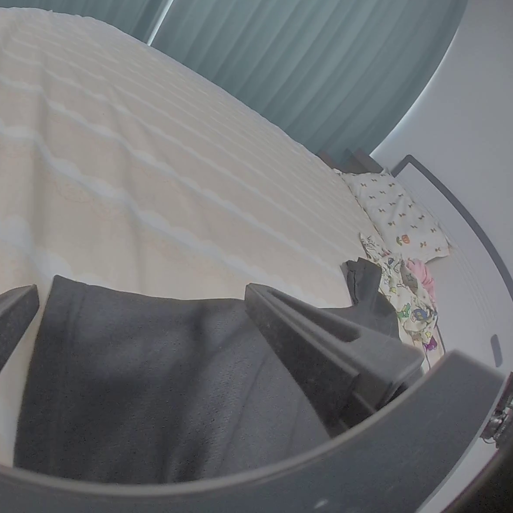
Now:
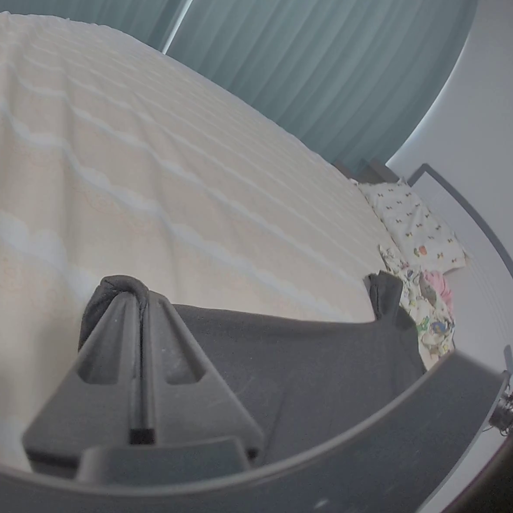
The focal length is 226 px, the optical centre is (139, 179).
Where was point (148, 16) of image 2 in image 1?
[133, 8]
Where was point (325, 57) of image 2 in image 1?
[310, 49]
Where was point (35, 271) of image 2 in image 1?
[5, 253]
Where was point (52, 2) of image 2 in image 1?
out of view
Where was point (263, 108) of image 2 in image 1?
[248, 99]
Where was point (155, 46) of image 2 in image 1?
[140, 37]
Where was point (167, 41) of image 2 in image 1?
[152, 32]
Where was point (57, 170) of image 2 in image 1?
[29, 161]
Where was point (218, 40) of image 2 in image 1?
[203, 32]
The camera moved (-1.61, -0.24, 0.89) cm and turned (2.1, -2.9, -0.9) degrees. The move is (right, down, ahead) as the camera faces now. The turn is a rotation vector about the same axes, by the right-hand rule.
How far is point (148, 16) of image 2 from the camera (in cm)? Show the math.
Match in image 1: (133, 8)
Lens distortion: too large to triangulate
Depth by eye ≈ 119.4 cm
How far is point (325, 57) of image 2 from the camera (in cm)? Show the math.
Match in image 1: (310, 49)
Lens distortion: too large to triangulate
Depth by eye ≈ 102.1 cm
